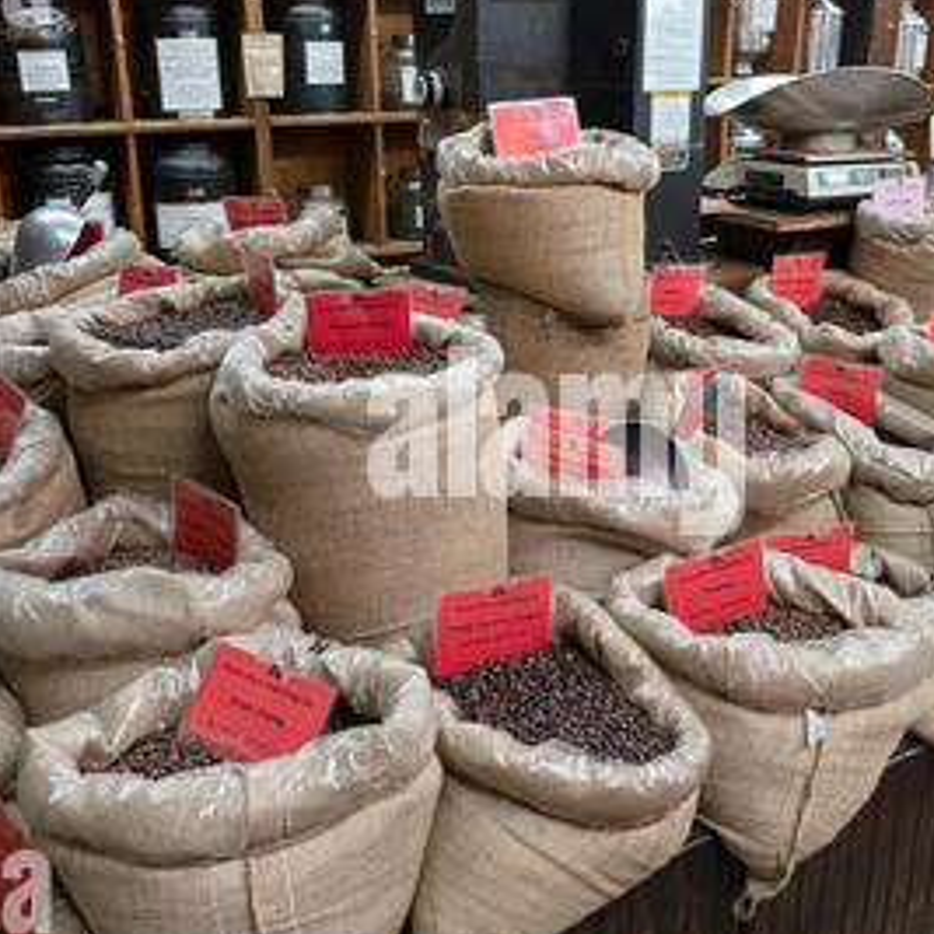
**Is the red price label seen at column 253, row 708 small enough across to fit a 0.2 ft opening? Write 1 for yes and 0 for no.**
0

